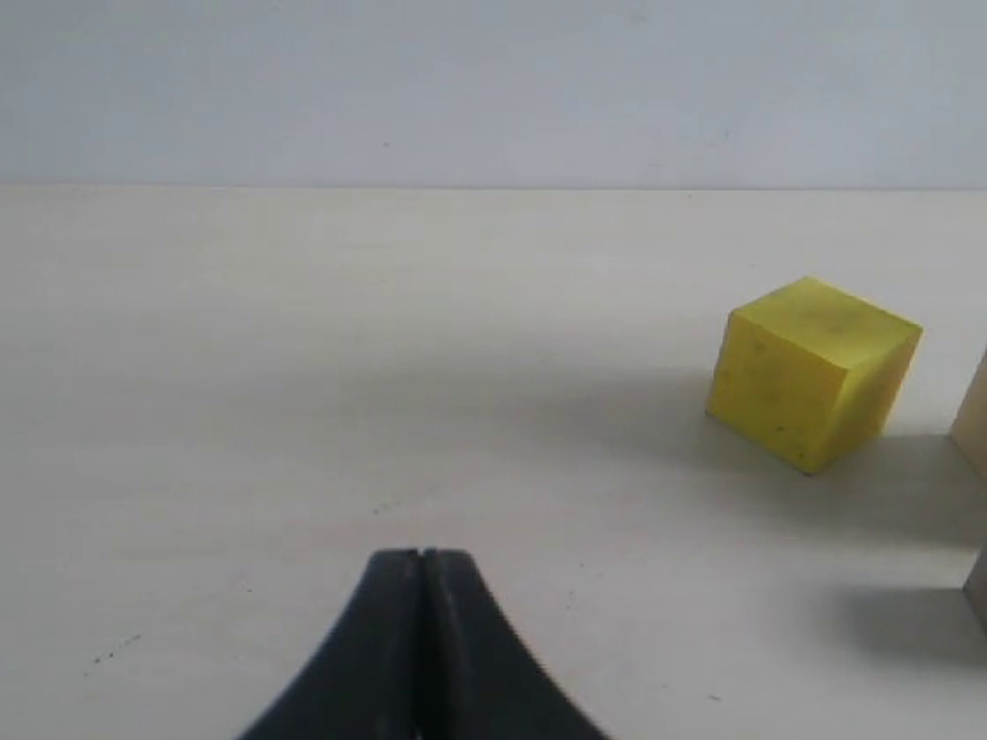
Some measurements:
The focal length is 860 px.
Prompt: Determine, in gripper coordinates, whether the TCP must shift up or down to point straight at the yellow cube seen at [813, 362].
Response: down

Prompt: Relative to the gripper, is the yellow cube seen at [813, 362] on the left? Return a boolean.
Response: False

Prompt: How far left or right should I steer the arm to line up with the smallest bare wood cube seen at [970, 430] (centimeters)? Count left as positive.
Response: -25.5

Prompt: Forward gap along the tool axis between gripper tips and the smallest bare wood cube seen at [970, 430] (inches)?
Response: 10.8

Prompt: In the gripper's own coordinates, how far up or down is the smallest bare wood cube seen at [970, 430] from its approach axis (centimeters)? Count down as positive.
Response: 9.2

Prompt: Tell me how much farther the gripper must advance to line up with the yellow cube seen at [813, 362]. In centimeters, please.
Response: 25.3

